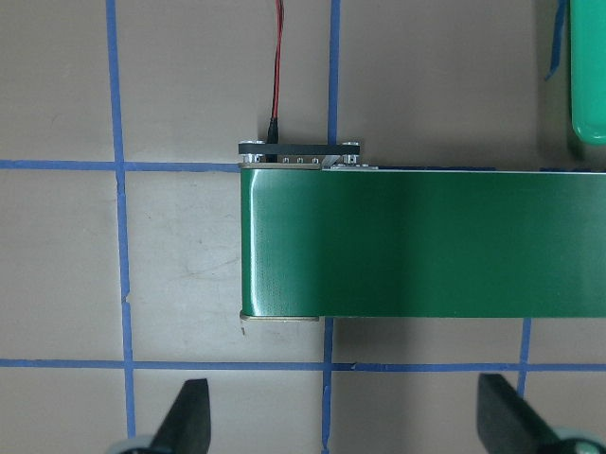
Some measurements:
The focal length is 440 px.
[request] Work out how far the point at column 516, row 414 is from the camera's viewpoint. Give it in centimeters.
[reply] 11.7 centimeters
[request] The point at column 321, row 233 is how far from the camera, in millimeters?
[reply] 436 millimeters
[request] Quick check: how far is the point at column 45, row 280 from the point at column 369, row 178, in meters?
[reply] 0.391 meters
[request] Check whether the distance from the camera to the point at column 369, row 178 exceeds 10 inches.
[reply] Yes
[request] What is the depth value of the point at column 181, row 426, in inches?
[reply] 4.6 inches
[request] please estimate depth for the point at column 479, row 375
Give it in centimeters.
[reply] 53.8 centimeters
